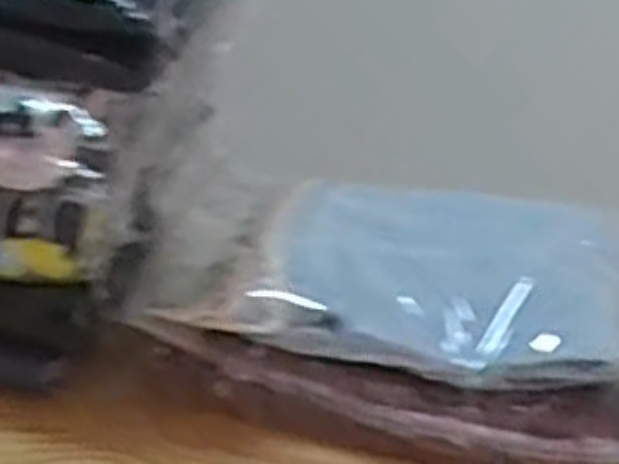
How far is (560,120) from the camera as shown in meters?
2.182

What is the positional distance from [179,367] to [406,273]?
127mm

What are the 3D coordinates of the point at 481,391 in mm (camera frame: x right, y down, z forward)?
(81, 76, 539)

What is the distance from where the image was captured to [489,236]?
615 mm

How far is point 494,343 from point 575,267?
0.066 metres

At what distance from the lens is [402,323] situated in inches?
21.78

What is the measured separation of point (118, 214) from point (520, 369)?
0.202 m

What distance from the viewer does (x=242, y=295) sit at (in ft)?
1.776

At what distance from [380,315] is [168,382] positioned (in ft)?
0.367

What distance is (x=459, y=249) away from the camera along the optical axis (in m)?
0.610

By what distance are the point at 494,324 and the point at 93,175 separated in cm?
20.7

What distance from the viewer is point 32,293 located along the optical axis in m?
0.525

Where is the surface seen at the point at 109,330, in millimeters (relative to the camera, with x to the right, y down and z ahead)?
(-101, 50, 550)

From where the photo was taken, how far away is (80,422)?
21.32 inches

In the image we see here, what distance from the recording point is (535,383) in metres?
0.532

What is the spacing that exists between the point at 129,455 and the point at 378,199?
21.3 centimetres

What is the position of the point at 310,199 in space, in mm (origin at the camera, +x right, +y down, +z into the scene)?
(0, -18, 630)

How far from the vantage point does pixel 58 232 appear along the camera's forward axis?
1.630 feet
